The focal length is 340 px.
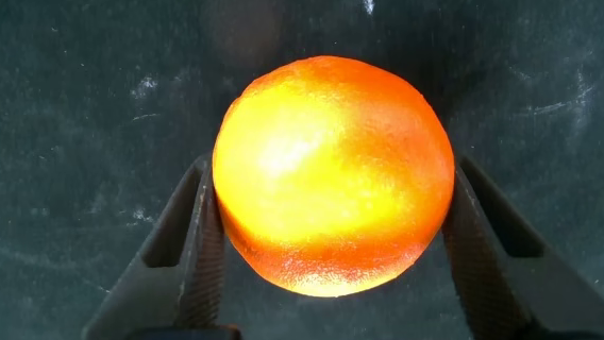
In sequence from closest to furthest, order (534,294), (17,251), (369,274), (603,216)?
1. (534,294)
2. (369,274)
3. (17,251)
4. (603,216)

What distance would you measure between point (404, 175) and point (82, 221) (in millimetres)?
130

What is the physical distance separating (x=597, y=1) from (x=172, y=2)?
148 mm

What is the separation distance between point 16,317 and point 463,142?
0.713 ft

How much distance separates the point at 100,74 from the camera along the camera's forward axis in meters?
0.116

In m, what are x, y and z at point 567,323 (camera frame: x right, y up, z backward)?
(0.048, -0.028, -0.062)

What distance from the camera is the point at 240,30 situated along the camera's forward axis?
114mm

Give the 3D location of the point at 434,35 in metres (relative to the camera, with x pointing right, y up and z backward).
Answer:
(0.047, 0.048, -0.122)

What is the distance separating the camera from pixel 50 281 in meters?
0.152

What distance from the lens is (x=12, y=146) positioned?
0.408 ft

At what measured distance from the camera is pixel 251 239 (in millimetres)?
91

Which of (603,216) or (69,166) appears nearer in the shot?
(69,166)

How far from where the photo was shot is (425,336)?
0.192 m

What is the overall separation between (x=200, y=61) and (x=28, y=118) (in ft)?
0.216

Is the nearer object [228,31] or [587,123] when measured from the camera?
[228,31]

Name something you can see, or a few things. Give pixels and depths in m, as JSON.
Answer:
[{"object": "orange fruit", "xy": [331, 175], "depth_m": 0.081}]

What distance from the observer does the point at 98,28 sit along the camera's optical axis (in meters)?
0.110

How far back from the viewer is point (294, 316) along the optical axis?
0.575ft
